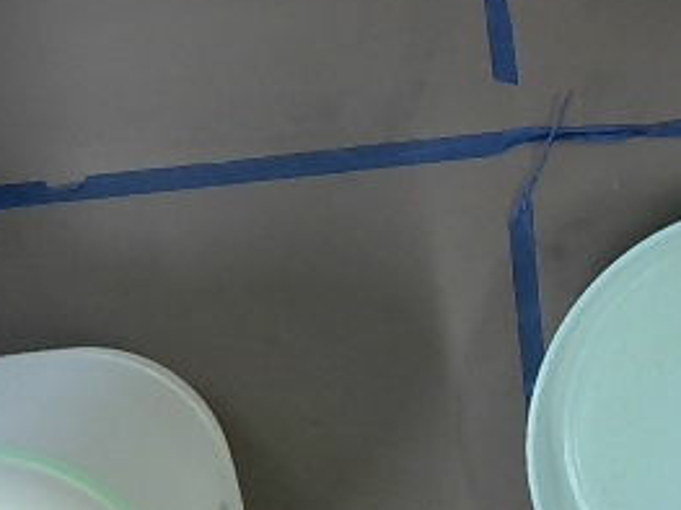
Find the depth of pixel (x=669, y=76). Measure in cm. ~47.5 cm
Work out how far pixel (x=353, y=348) is from the camera's viewpoint. Measure in cm. ~50.6 cm
Please report the distance between the lens and pixel (x=330, y=120). Measure in cm. ~48.8 cm
Tell me if pixel (x=327, y=332) is farther away than pixel (x=24, y=467). (Y/N) Y
